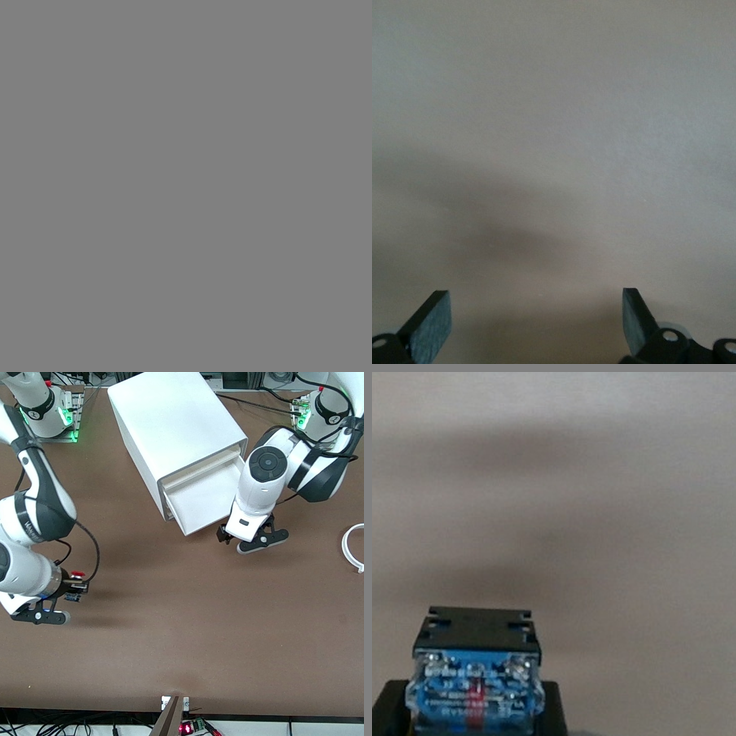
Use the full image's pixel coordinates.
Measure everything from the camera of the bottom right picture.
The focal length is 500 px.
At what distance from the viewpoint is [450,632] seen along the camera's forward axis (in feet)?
0.49

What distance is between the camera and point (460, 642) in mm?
142

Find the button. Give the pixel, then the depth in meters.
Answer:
(475, 702), 0.139 meters

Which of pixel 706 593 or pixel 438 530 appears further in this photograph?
pixel 706 593

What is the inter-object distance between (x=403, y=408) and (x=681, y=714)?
0.920ft

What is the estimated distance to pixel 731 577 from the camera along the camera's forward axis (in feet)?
1.11

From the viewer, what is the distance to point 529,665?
0.14 meters

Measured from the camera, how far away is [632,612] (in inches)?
13.54

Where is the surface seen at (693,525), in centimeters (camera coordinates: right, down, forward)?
(8.9, -1.9, 32.9)

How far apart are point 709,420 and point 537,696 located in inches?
9.09

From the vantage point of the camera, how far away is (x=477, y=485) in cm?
31.5

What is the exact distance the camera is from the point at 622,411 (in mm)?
307

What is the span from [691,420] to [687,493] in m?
0.04

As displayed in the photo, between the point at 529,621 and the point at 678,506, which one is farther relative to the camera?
the point at 678,506

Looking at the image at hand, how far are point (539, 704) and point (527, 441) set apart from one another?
20.1 cm

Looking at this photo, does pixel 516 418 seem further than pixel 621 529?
No

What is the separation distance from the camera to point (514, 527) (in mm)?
324

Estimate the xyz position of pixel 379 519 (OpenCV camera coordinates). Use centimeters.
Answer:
(-11.4, -2.3, 31.8)
